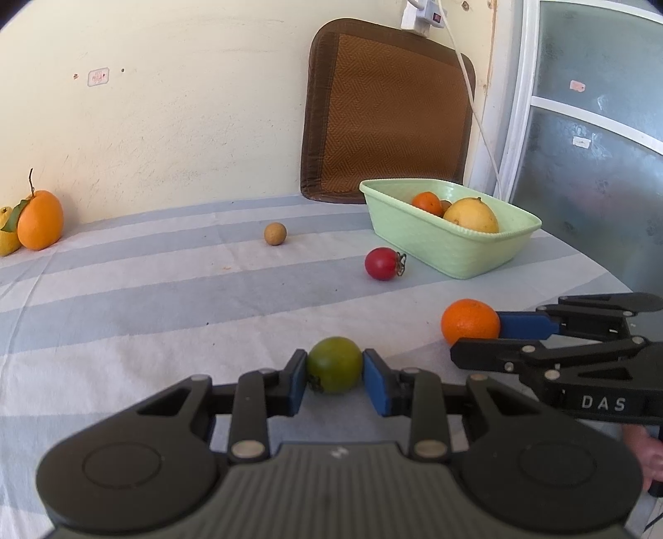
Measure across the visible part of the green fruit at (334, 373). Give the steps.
True size ~ 2.8 cm
Opposite edges: (332, 336), (336, 394)
Size in the image = sqrt((336 - 332)**2 + (394 - 336)**2) = 58 px
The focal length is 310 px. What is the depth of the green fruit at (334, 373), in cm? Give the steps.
Depth = focal length * true size / size in the image = 310 * 2.8 / 58 = 15.0 cm
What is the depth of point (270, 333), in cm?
19.4
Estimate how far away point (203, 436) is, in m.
0.074
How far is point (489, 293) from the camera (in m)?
0.259
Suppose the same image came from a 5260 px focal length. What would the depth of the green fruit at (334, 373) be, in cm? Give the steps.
Depth = focal length * true size / size in the image = 5260 * 2.8 / 58 = 253.9 cm
